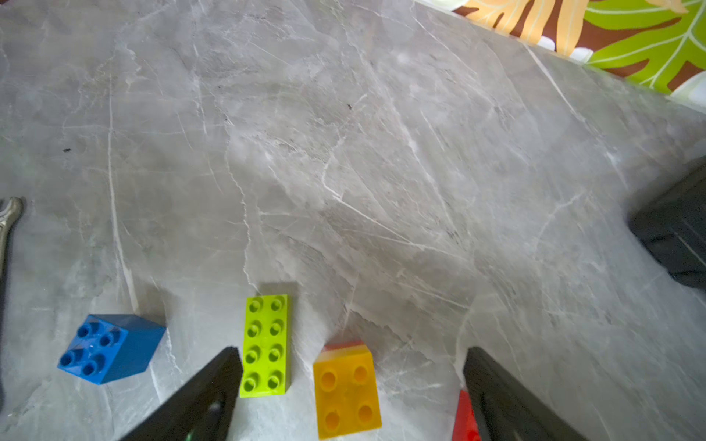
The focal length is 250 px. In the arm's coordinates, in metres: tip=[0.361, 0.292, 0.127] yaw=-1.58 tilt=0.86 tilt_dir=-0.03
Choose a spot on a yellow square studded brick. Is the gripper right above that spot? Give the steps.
Yellow square studded brick: at (345, 393)
Going straight down, the gripper lands at: (351, 353)
Gap right in the image ≈ -0.002 m
Gap up in the image ≈ -0.017 m
Image right, in the arm's axes = (cos(yaw), sin(yaw)) = (cos(-1.58), sin(-1.58)) = (-0.009, -1.000)
Image up, in the arm's axes = (-sin(yaw), cos(yaw)) = (1.000, -0.009)
Move = gap right × image right + gap up × image up = -0.002 × (-0.009, -1.000) + (-0.017) × (1.000, -0.009) = (-0.017, 0.002) m
Target = tip + move = (0.361, 0.292) + (-0.017, 0.002) = (0.344, 0.294) m
Length of the move = √((-0.017)² + 0.002²) = 0.017 m
Lined up (within 0.02 m)? 0.017 < 0.02, so yes
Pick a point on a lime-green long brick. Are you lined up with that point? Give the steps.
Lime-green long brick: at (266, 345)
Going straight down, the gripper lands at: (351, 353)
Gap right in the image ≈ -0.061 m
Gap up in the image ≈ 0.000 m
Image right, in the arm's axes = (cos(yaw), sin(yaw)) = (cos(-1.58), sin(-1.58)) = (-0.009, -1.000)
Image up, in the arm's axes = (-sin(yaw), cos(yaw)) = (1.000, -0.009)
Move = gap right × image right + gap up × image up = -0.061 × (-0.009, -1.000) + 0.000 × (1.000, -0.009) = (0.001, 0.061) m
Target = tip + move = (0.361, 0.292) + (0.001, 0.061) = (0.362, 0.353) m
Length of the move = √(0.001² + 0.061²) = 0.061 m
Lined up (within 0.02 m)? 0.061 ≥ 0.02, so no
